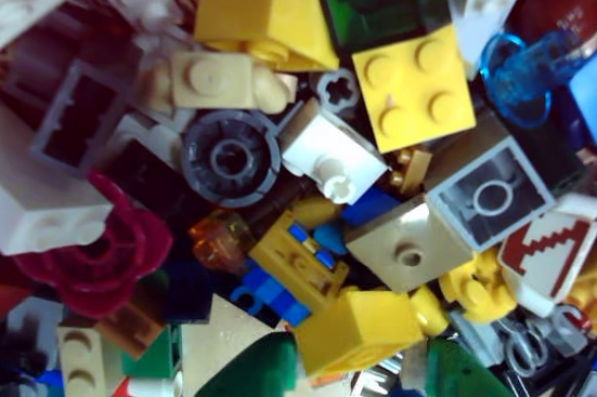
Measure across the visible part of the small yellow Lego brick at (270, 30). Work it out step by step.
True size ≈ 2.3 cm
Edges: (195, 30), (327, 30)
Size in the image = 327 - 195 = 132 px
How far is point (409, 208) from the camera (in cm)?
7.2
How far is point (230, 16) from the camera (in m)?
0.062
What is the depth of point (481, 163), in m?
0.070
